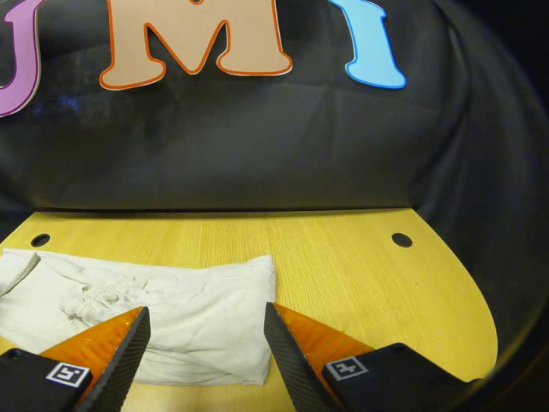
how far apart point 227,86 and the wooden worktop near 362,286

~48.5 centimeters

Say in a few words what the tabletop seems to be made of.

Light wood or wood laminate.

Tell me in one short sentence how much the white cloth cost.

The photo can't show what the white cloth cost.

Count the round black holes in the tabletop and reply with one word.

Two

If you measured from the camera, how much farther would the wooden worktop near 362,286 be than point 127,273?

~6.1 centimeters

